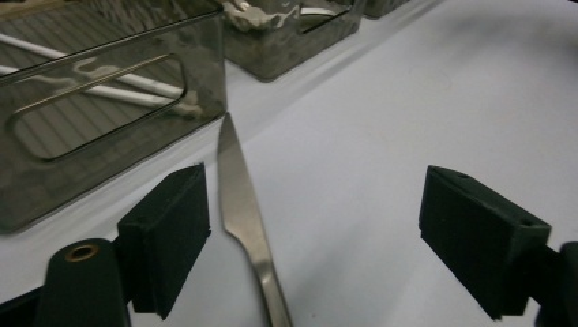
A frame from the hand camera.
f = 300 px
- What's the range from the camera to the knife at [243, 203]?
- Looks like 6.9 in.
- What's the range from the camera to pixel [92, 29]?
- Looks like 11.3 in.
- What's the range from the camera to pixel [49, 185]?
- Looks like 6.0 in.
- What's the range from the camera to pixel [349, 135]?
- Looks like 8.8 in.
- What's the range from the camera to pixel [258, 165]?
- Looks like 7.8 in.
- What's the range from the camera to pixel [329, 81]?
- Looks like 10.4 in.
